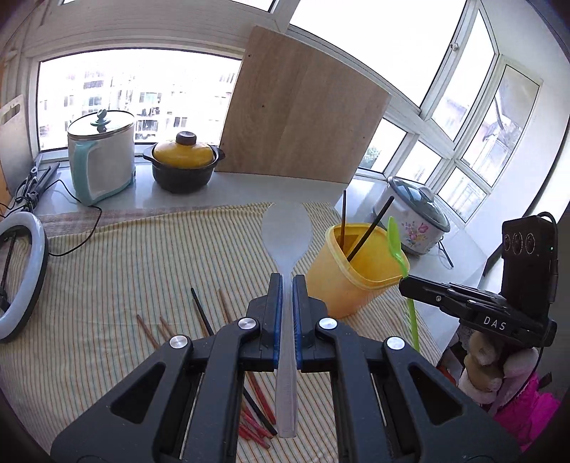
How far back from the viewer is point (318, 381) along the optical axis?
26.3 cm

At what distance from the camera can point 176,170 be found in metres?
0.41

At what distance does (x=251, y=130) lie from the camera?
54.5 centimetres

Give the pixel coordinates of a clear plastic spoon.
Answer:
(285,231)

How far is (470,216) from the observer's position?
1.27m

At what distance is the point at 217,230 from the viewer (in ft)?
1.36

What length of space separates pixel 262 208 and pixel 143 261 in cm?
29.6

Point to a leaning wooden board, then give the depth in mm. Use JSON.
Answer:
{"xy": [302, 110], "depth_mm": 567}

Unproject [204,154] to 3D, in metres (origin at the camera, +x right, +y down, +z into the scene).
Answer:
(-0.183, -0.159, 0.452)

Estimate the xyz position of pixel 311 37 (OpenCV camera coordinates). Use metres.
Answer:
(0.077, -0.556, 0.470)

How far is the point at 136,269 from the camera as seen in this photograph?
28.5 cm

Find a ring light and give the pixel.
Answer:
(21,281)

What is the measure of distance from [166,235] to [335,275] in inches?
11.70

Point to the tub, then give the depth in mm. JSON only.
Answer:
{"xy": [350, 276], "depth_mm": 260}

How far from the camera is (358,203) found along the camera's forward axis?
77.1 cm

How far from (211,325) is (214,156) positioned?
14.83 inches

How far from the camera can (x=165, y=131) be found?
1.728 feet

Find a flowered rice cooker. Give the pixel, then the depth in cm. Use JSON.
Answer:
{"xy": [416, 220], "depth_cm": 55.1}

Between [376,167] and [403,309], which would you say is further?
[376,167]

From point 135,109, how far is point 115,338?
551 mm

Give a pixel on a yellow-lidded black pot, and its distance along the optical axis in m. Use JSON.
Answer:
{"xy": [183, 162], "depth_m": 0.414}

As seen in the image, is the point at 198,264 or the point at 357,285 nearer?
the point at 357,285

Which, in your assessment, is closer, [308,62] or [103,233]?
[103,233]
